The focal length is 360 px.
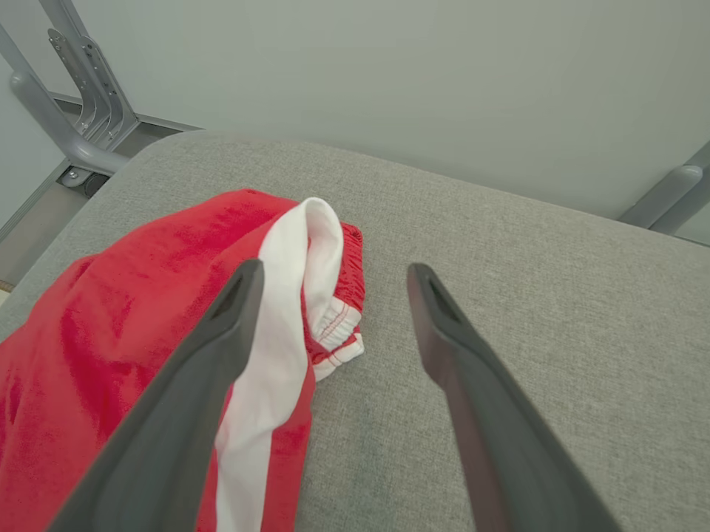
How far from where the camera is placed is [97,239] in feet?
0.722

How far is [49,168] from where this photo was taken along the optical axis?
0.611 m

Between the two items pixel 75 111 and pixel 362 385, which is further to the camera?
pixel 75 111

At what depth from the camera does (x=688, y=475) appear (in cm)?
17.7

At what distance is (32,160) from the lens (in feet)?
1.893

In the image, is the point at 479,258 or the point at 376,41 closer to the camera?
the point at 479,258

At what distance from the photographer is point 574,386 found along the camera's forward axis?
19.4 centimetres

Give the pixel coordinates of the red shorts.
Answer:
(95,346)

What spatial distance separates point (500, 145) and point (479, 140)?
0.103 feet

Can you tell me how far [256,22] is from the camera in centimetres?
45.6

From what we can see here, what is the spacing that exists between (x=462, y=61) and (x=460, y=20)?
0.051 m

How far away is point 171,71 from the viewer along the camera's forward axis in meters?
0.556

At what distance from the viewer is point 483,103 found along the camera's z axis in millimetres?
494

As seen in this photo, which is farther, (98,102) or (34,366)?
(98,102)

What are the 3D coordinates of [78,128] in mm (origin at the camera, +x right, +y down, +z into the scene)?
(-543, -271, 645)

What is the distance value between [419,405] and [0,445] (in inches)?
7.82

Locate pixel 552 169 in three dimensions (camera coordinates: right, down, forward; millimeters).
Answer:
(299, -148, 563)

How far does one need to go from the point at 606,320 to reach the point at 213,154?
0.916 feet
